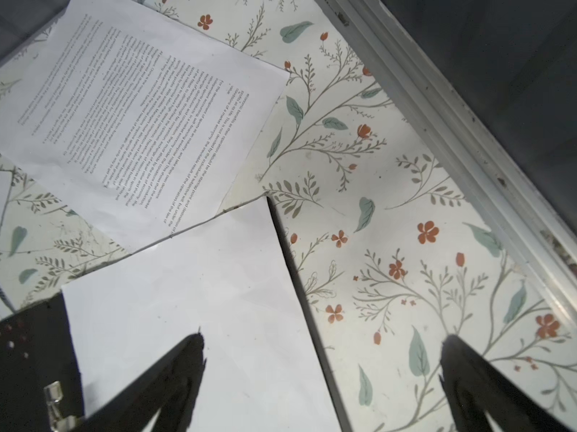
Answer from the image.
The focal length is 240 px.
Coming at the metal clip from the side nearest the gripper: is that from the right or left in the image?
right
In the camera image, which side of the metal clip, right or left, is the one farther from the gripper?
left
